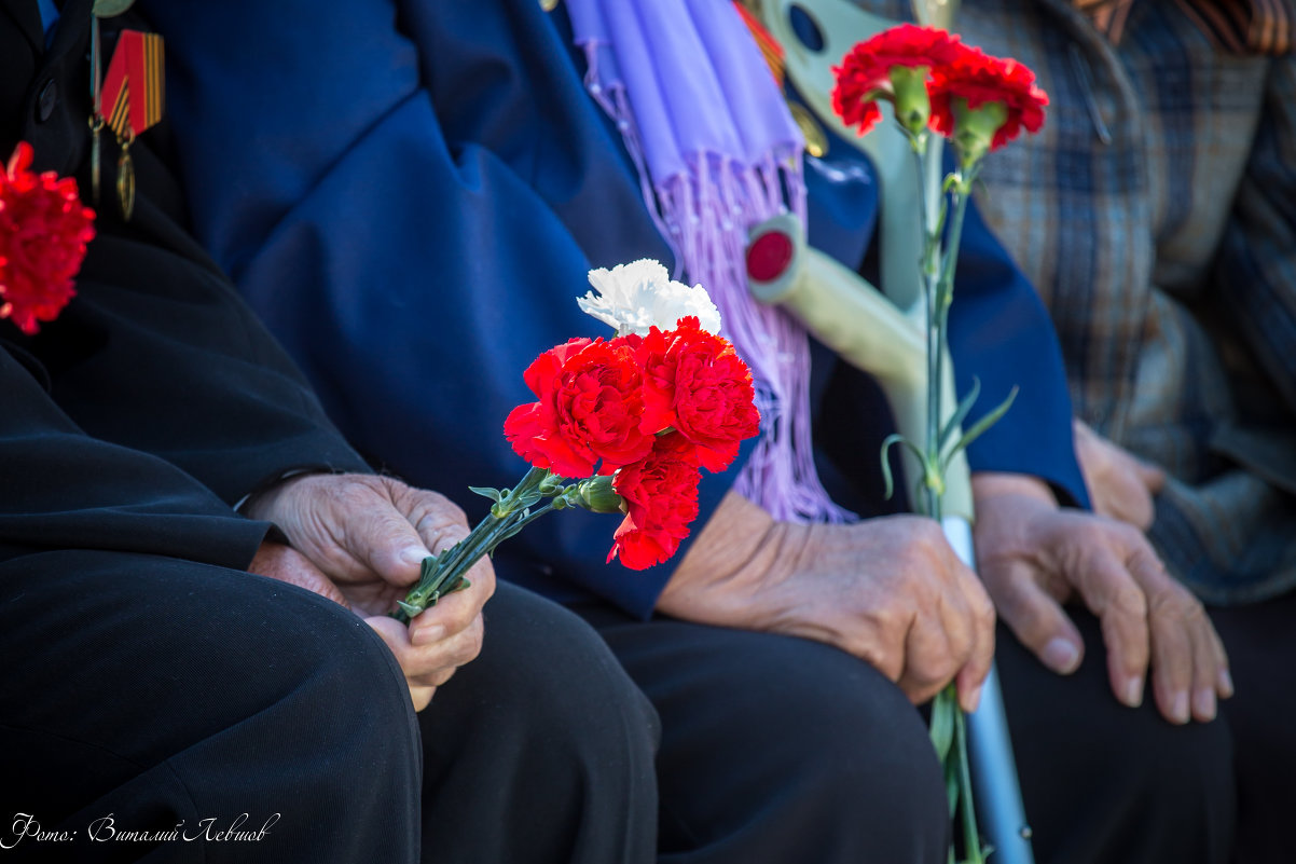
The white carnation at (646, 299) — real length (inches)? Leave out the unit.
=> 2.6
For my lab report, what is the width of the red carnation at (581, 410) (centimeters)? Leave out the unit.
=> 6.6
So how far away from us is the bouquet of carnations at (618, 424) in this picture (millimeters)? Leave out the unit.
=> 793
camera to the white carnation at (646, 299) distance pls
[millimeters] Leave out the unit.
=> 821
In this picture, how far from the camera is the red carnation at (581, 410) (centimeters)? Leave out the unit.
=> 78.7
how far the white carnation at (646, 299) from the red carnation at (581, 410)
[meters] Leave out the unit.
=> 0.069
